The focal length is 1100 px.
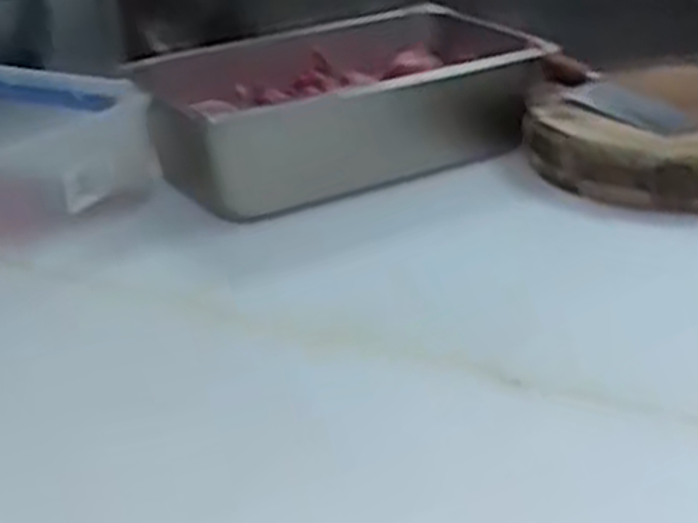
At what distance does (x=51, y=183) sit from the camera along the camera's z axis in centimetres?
130.0

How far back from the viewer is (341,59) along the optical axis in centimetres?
175.3

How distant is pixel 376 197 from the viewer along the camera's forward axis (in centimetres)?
138.6

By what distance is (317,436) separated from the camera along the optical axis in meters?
0.981

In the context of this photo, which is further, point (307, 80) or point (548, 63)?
point (307, 80)

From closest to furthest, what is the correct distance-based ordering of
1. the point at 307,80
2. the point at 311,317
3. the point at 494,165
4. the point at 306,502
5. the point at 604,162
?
the point at 306,502 < the point at 311,317 < the point at 604,162 < the point at 494,165 < the point at 307,80

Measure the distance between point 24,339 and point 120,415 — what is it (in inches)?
5.38

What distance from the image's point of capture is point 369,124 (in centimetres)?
135.2

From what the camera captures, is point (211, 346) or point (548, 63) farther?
point (548, 63)

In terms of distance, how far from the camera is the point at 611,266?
3.795ft

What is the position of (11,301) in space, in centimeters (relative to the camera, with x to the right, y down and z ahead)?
(-35.7, 4.2, 117.1)

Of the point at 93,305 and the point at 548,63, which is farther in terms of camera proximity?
the point at 548,63

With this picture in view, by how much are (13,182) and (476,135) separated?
23.40 inches

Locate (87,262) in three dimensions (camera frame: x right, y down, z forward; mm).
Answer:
(-288, 1, 1215)

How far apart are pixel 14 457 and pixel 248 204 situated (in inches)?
18.19

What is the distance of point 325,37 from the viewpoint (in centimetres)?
171.3

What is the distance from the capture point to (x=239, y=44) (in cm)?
161.5

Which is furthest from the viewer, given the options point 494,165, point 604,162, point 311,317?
point 494,165

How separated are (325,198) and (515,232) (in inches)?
11.27

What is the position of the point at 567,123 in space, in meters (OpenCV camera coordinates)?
(0.276, -0.175, 1.370)

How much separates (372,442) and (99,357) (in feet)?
1.119

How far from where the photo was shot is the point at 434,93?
4.460 feet

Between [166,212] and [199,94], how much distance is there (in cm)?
26.0
